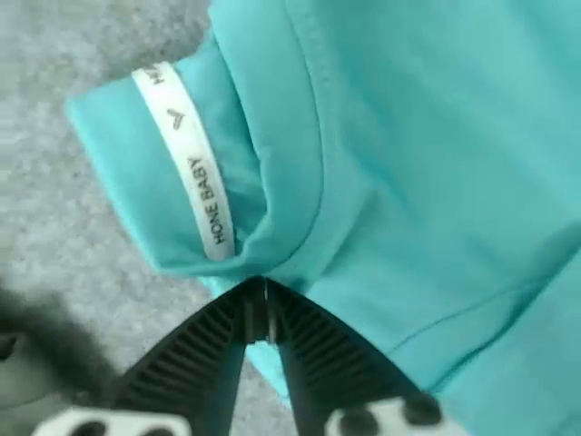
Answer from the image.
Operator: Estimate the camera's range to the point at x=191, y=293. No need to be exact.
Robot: 6 in
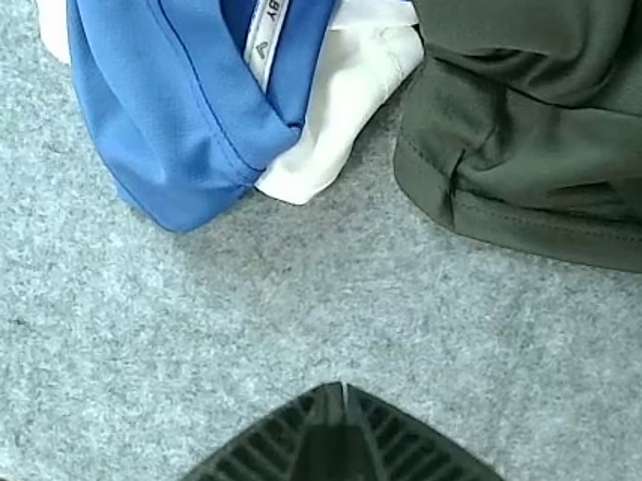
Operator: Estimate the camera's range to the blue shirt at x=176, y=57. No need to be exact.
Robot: 9 in
